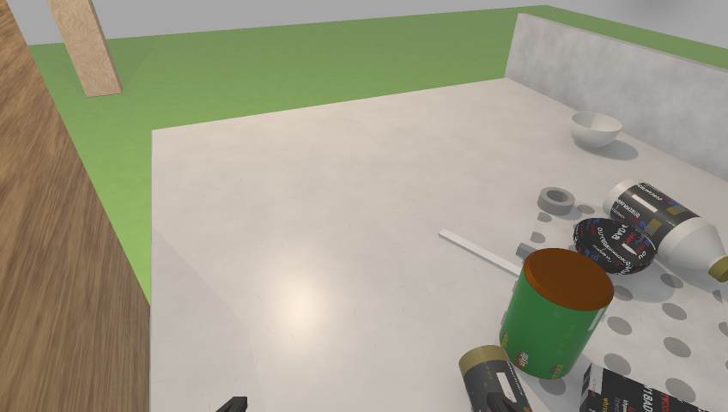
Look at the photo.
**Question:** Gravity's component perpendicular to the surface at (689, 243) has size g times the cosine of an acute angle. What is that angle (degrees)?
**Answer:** 61 deg.

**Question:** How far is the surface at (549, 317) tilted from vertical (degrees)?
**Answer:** 0 deg.

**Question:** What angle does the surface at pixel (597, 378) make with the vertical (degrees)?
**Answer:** 90 deg.

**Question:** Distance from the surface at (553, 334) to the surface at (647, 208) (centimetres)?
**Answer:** 29.1 centimetres.

